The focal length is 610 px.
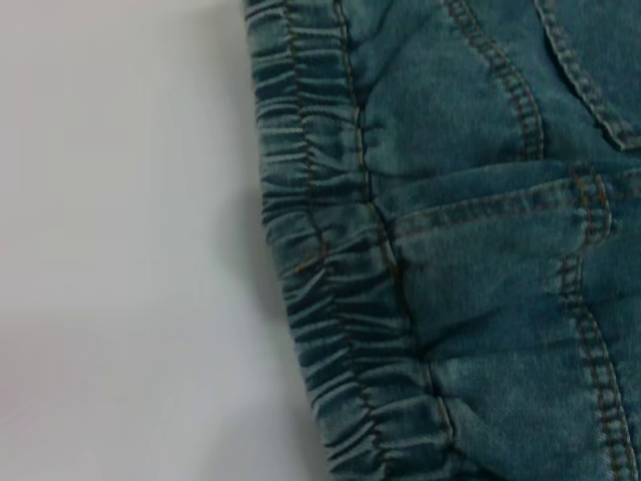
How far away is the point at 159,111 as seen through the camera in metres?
0.261

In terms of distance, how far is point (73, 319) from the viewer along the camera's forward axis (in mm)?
228

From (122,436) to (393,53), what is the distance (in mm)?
187

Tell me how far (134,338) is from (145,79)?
0.375 ft

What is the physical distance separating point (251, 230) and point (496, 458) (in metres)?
0.120

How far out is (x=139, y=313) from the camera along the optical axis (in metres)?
0.229

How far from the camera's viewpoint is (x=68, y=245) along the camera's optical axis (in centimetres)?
23.9

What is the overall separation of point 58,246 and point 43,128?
0.178 ft

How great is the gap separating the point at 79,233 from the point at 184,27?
10.6cm

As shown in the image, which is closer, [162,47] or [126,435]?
[126,435]

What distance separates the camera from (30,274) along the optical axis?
234 mm

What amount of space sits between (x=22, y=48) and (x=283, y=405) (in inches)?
7.64

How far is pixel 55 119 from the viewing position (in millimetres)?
259

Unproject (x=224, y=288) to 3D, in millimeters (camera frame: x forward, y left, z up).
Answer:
(233, 33, -17)

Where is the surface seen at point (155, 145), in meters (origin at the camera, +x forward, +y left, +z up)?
(0.255, 0.065, 0.040)

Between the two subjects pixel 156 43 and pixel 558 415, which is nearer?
pixel 558 415

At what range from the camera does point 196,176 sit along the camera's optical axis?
0.250 meters

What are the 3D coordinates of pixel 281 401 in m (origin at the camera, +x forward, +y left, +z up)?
(0.218, 0.011, -0.057)

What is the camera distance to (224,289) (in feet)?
0.764

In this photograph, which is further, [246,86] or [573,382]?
[246,86]

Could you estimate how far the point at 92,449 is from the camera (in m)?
0.212
